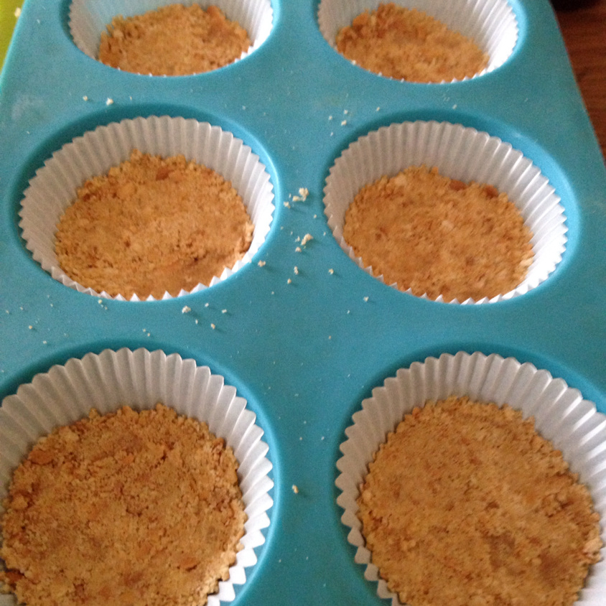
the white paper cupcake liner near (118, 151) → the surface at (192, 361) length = 7 centimetres
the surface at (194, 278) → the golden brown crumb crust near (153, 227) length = 2 centimetres
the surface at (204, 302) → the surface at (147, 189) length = 5 centimetres
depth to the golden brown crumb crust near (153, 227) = 24 centimetres
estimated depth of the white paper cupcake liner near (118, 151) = 25 centimetres
